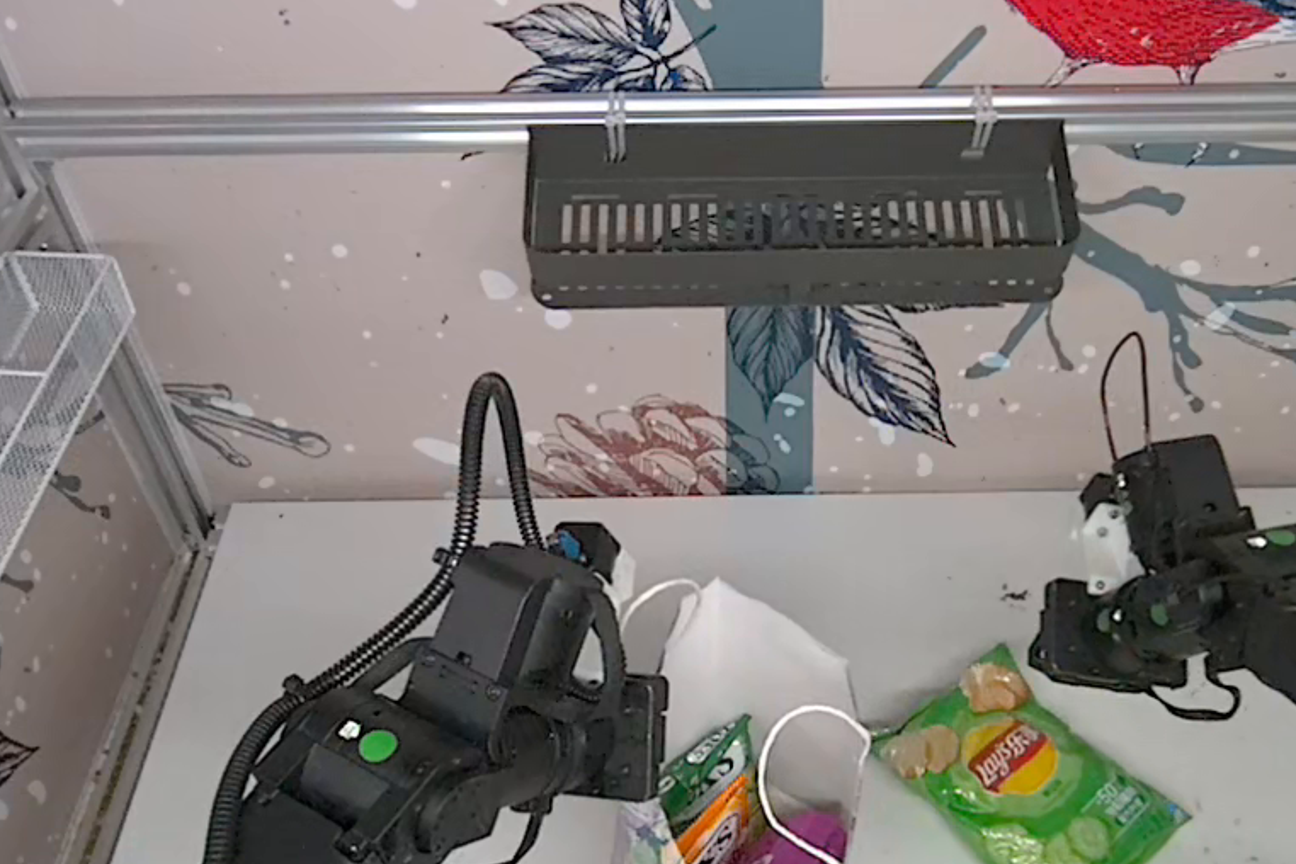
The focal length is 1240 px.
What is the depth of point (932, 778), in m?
0.963
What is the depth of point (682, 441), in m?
1.230
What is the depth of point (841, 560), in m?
1.251
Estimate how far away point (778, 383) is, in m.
1.176
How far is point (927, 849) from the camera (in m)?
0.988
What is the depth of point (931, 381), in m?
1.178
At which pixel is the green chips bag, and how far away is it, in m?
(1014, 779), 0.969 m
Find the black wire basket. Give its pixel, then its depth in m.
(689, 225), 1.067 m
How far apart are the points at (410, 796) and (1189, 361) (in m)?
0.926
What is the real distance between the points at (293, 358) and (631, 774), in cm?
68.5
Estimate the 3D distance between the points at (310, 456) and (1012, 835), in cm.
76.9
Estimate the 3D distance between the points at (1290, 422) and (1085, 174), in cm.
36.4
